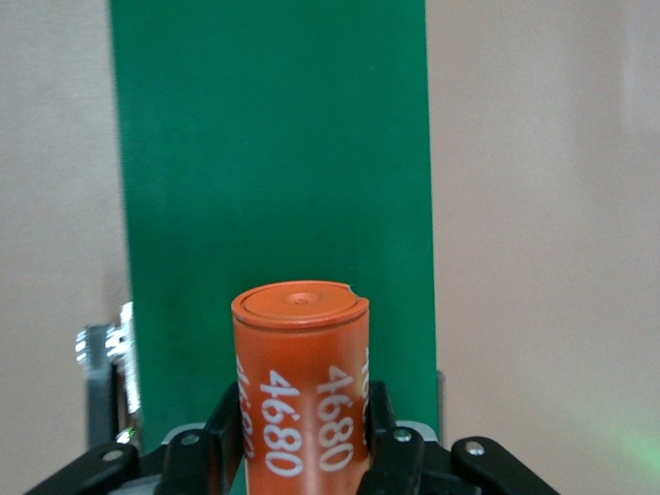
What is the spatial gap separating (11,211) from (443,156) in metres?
0.275

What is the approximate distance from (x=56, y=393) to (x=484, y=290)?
0.969ft

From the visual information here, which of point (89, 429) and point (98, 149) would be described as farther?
point (98, 149)

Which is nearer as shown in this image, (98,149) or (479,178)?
(98,149)

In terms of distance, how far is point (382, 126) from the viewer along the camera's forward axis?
20.1 cm

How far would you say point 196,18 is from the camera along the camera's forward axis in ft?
0.566

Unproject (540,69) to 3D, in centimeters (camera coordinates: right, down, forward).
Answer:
(17.2, -15.1, 32.8)

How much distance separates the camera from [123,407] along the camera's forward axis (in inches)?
7.57

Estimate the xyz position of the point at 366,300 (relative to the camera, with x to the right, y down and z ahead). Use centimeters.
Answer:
(1.1, 1.6, 12.8)

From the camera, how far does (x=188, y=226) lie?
17.6 cm

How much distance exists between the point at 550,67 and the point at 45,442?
44.3 centimetres

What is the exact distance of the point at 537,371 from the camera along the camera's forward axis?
33.8 centimetres

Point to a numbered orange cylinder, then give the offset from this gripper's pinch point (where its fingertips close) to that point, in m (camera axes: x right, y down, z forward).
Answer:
[300,361], offset (0.001, -0.032, -0.053)

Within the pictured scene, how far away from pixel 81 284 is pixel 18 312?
34 mm

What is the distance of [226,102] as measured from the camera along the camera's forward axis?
0.586ft

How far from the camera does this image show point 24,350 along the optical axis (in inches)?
8.52

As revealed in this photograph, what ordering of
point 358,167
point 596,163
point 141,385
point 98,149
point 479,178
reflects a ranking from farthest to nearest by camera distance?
point 596,163 → point 479,178 → point 98,149 → point 358,167 → point 141,385

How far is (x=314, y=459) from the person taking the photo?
0.116 meters
